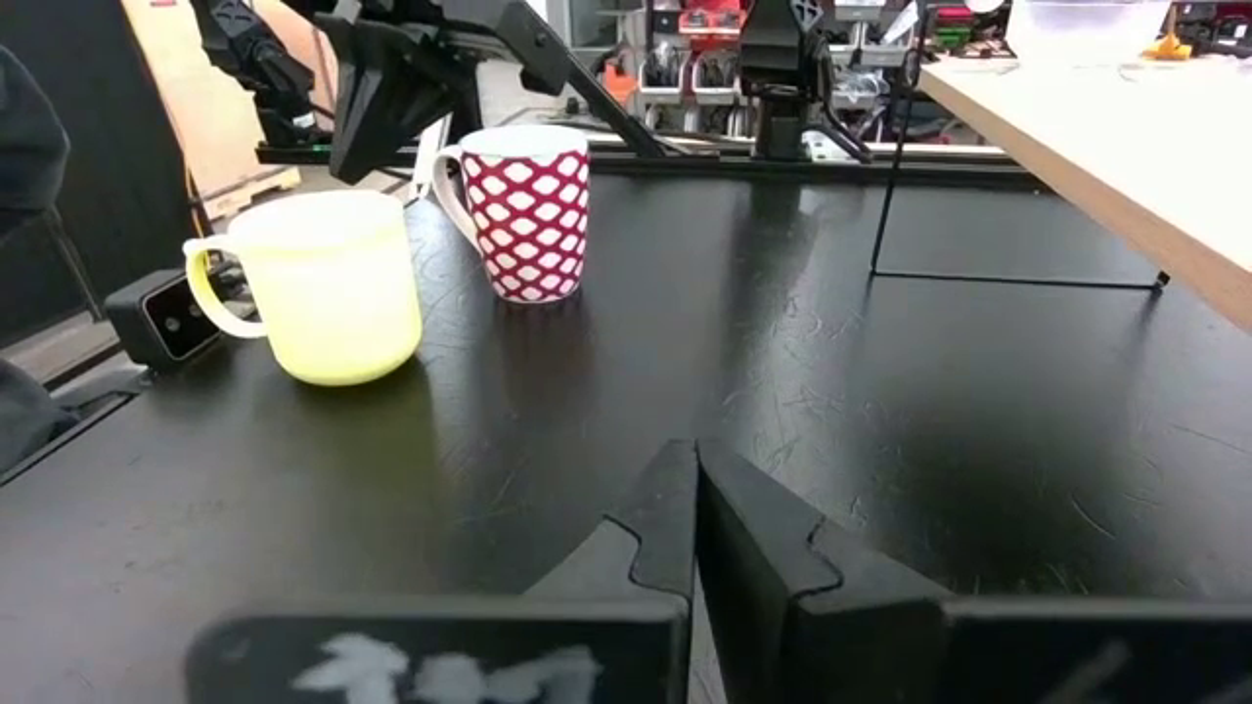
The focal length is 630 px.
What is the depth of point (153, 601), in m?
0.242
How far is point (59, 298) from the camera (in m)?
1.961
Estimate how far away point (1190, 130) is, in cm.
25.3
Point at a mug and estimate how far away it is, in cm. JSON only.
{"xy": [319, 243], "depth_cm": 31.1}
